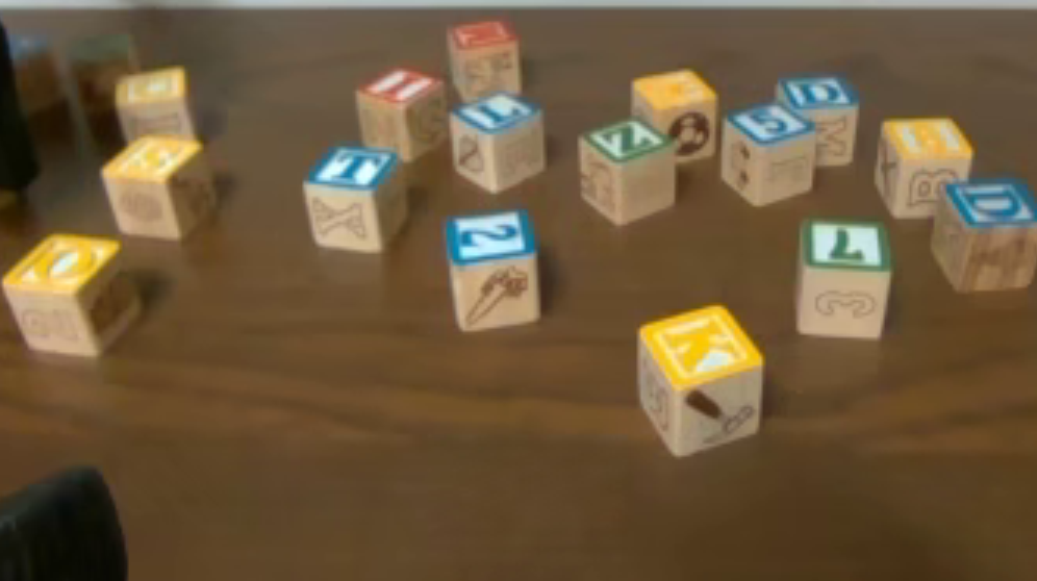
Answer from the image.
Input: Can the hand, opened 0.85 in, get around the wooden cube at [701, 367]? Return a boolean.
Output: false
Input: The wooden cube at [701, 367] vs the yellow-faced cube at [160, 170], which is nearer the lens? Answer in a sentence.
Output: That would be the wooden cube.
